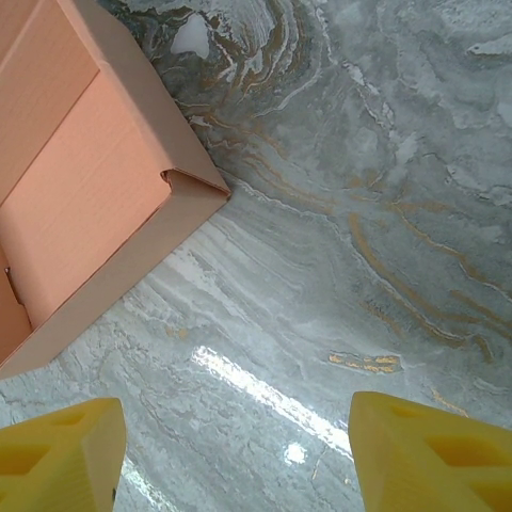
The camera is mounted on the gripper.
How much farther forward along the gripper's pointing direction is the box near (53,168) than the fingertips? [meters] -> 0.155 m.
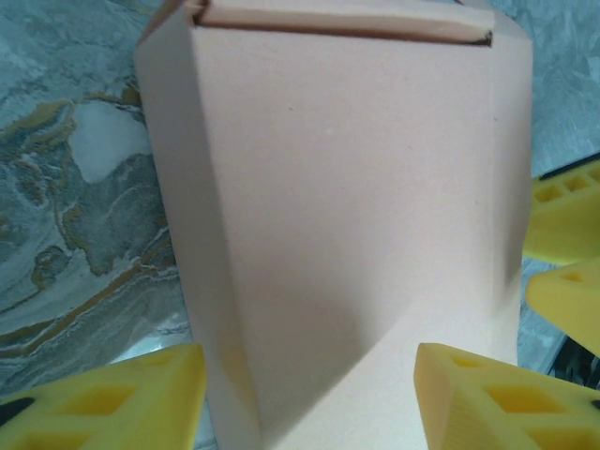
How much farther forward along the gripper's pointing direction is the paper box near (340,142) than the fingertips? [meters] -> 0.012 m.
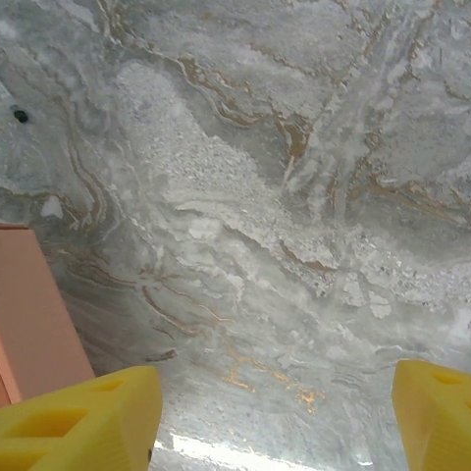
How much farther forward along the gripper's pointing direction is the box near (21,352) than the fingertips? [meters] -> 0.082 m.
